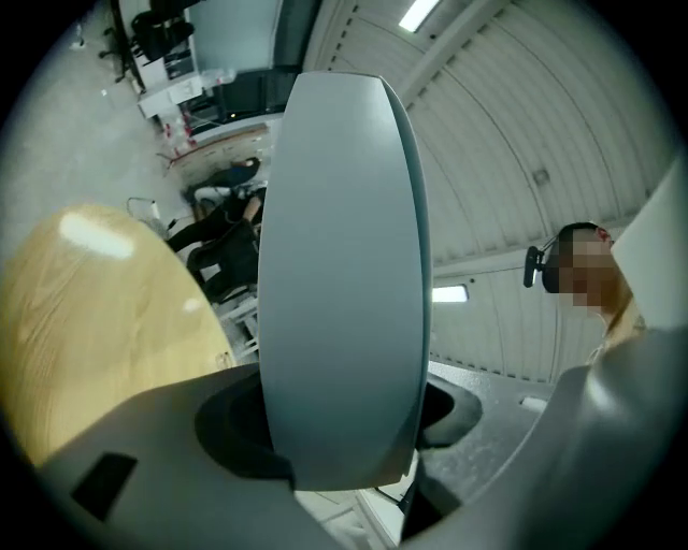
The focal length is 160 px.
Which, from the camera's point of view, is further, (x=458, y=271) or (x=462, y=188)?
(x=458, y=271)

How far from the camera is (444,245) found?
1.915 meters

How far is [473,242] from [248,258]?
225.2 cm

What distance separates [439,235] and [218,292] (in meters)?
2.517

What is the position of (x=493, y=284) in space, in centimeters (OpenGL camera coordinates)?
(174.6, -7.8, -151.9)

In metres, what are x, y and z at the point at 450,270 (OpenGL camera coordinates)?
(1.314, 0.091, -1.814)

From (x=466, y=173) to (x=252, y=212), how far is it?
2.138 metres

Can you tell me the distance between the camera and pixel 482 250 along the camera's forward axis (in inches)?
59.29

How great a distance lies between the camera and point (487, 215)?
1294 millimetres

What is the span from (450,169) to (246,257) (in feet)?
7.089

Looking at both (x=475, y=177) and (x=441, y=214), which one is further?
(x=441, y=214)

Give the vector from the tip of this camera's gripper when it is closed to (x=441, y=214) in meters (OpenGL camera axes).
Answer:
(1.174, 0.833, -1.650)

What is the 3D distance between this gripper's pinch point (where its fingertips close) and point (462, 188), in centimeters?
204.8

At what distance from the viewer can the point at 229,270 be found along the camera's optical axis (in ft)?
3.762

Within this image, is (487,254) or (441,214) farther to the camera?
(441,214)

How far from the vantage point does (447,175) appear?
145.2 cm

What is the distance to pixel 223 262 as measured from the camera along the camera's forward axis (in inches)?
44.49

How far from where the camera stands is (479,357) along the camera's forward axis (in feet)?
6.645

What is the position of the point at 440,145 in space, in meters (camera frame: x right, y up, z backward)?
(1.030, 1.434, -1.326)

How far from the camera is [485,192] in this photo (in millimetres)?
1207

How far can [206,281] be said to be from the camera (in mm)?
1107

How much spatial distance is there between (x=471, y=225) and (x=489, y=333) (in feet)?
5.016

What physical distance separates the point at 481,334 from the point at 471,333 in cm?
16.8
